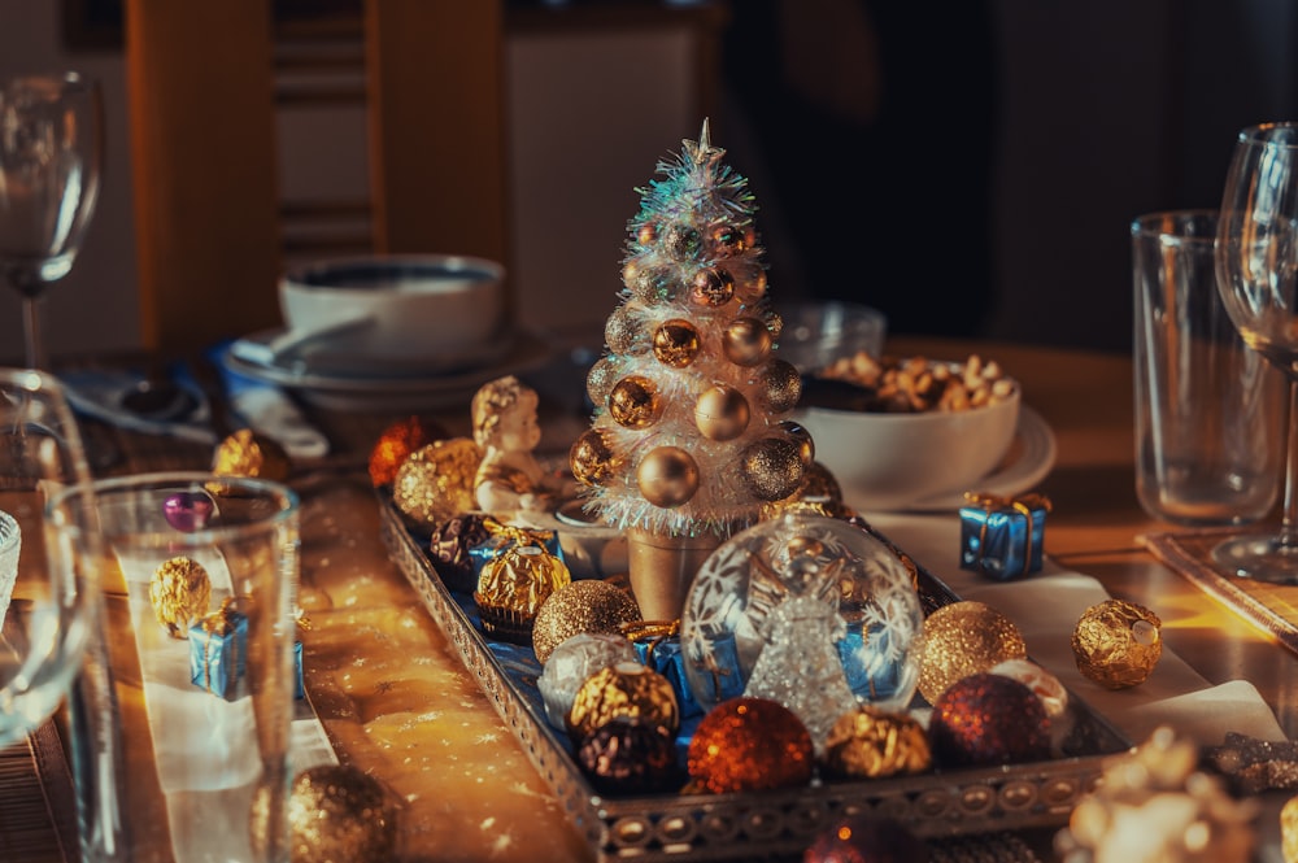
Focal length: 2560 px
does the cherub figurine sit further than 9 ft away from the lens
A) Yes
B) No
B)

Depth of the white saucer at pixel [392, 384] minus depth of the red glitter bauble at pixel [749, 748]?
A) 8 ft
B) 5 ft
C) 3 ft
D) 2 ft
D)

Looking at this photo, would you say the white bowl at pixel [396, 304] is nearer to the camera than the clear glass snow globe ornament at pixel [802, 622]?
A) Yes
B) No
B)

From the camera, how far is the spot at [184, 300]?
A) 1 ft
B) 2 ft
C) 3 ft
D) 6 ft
D)

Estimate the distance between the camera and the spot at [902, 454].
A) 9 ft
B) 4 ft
B)

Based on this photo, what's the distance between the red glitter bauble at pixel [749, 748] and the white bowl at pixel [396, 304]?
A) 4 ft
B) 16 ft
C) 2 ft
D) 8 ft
C)

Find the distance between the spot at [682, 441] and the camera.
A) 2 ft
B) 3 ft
B)

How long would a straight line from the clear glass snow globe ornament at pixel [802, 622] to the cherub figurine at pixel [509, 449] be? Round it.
1 ft.

